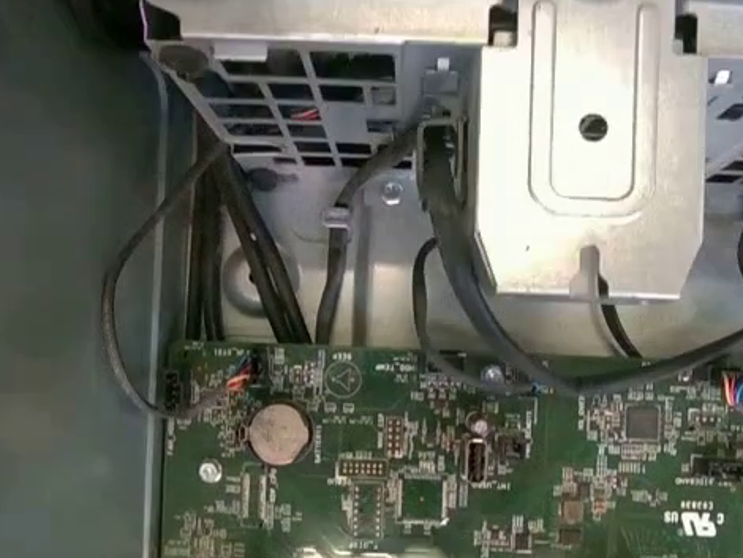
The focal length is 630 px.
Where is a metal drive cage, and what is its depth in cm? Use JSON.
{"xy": [587, 141], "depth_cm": 13.2}
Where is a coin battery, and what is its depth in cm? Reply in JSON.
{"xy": [280, 433], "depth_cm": 20.7}
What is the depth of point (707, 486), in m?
0.213
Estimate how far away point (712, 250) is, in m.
0.227
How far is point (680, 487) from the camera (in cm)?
21.3
